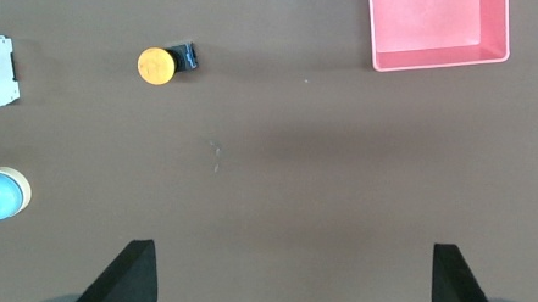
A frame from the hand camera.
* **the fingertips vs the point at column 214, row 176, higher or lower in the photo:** Lower.
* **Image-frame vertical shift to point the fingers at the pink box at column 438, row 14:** Up.
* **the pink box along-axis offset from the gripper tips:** 40.4 centimetres.
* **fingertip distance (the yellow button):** 37.4 centimetres.
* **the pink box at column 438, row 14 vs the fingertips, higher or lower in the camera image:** Higher.
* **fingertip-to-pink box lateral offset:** Right by 14.2 centimetres.
